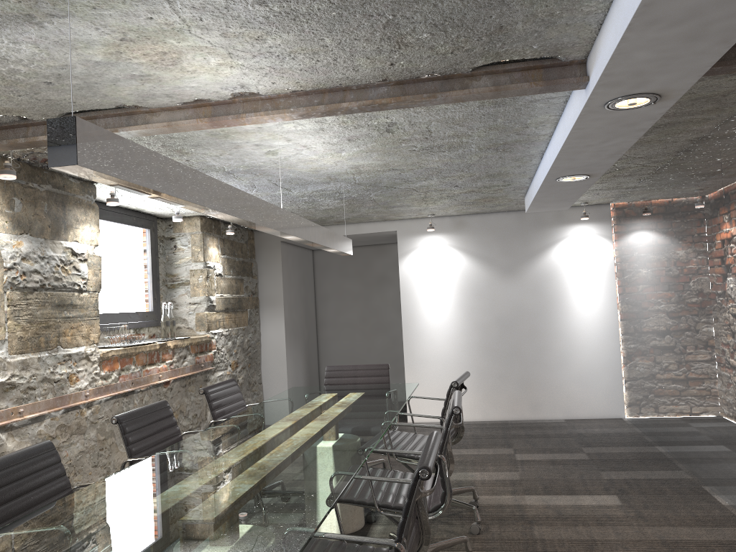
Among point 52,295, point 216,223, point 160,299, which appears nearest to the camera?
point 52,295

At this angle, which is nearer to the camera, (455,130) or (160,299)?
(455,130)

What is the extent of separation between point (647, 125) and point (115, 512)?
8.62 ft

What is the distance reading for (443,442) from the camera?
262 cm

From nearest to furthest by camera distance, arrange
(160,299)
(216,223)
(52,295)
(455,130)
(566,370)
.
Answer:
(455,130) → (52,295) → (160,299) → (216,223) → (566,370)

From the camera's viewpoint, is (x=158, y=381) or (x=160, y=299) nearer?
(x=158, y=381)

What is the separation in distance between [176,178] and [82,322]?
2373 millimetres

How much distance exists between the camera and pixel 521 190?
531 cm

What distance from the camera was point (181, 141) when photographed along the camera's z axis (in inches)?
127

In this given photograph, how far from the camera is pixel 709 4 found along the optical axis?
1.67 metres

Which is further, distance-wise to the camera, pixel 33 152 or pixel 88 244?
pixel 88 244

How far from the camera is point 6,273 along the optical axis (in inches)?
130

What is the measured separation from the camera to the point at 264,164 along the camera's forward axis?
3.86m

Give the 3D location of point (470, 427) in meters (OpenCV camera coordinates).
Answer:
(1.01, 1.50, 6.30)

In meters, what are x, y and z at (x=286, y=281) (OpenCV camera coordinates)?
(-0.91, 0.06, 7.14)

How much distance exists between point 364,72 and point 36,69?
3.77 feet

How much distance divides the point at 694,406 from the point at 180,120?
11.9ft

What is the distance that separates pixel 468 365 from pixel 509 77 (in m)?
4.52

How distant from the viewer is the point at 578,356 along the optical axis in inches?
253

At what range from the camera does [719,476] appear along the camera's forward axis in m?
3.83

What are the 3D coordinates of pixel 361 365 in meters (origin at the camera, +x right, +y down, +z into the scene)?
(-0.05, 0.65, 4.63)

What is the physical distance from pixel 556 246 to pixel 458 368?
1.60m

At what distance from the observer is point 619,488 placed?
411 centimetres
